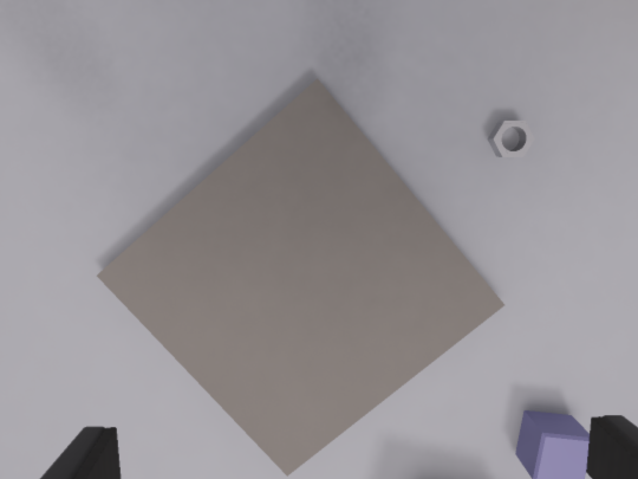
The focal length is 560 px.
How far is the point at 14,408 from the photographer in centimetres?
22.0

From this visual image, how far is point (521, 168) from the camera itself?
0.209m

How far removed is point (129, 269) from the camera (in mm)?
204

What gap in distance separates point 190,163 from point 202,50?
0.041 metres

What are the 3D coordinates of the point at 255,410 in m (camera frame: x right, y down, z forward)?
(-0.025, 0.067, 0.216)

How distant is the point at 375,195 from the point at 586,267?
0.287 ft

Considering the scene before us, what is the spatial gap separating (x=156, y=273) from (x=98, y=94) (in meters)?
0.069

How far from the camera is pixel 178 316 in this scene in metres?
0.208

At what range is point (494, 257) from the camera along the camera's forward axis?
0.704 ft

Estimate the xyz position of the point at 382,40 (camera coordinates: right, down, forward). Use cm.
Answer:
(2.2, -7.1, 19.9)

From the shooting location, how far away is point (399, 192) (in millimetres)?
202

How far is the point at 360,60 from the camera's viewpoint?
200mm

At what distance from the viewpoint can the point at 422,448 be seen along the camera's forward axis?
228 millimetres

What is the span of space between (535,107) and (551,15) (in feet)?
0.103
